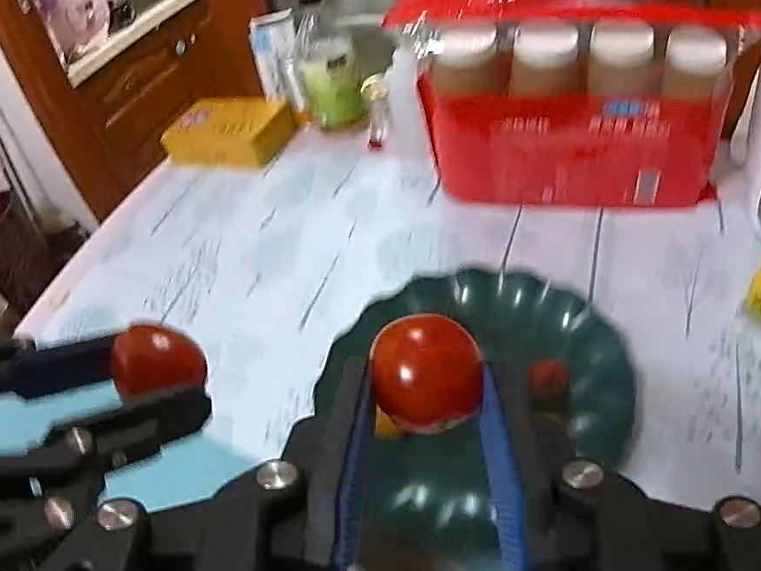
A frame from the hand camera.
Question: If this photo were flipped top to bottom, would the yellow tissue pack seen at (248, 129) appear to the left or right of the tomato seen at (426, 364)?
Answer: left

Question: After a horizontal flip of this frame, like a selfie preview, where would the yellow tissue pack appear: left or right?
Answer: right

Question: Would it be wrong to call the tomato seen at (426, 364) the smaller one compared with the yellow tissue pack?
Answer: no

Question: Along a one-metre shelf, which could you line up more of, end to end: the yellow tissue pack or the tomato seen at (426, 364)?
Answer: the tomato

